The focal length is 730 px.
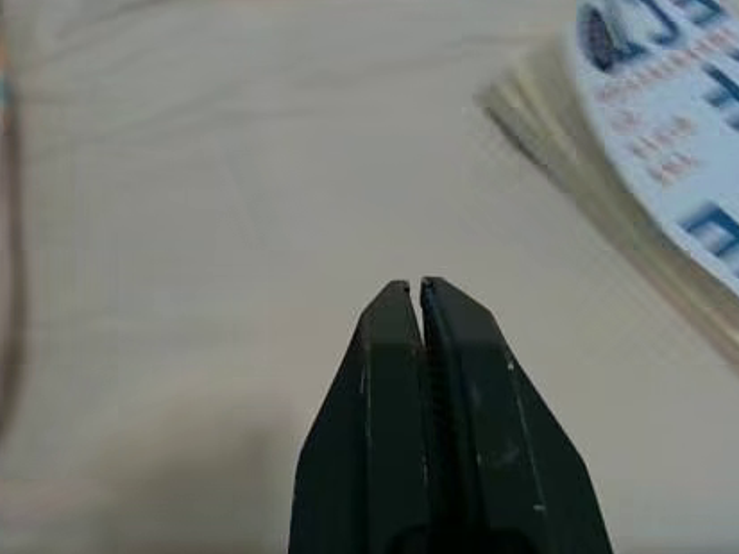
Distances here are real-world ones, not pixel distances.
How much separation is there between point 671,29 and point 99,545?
0.381 meters

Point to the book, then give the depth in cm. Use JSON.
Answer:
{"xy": [722, 177], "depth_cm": 34.0}

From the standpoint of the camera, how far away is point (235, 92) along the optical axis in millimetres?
410

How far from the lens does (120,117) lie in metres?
0.407

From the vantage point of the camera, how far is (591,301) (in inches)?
13.74

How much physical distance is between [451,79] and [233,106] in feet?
0.411

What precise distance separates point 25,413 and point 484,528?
32.9 cm

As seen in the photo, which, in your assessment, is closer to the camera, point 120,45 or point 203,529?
point 203,529

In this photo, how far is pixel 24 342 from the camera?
35.8 centimetres

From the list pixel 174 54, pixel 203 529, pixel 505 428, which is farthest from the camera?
pixel 174 54

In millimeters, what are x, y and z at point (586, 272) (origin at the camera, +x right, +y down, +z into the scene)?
(104, -3, 354)

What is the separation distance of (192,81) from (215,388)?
18.4 centimetres

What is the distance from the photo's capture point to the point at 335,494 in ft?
0.234

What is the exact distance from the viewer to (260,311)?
358 mm

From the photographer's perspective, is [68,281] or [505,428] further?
[68,281]

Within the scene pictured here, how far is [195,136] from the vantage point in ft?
1.311

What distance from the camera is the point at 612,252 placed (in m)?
0.356

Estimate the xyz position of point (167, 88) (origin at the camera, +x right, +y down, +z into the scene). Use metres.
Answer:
(-0.118, -0.111, 0.414)
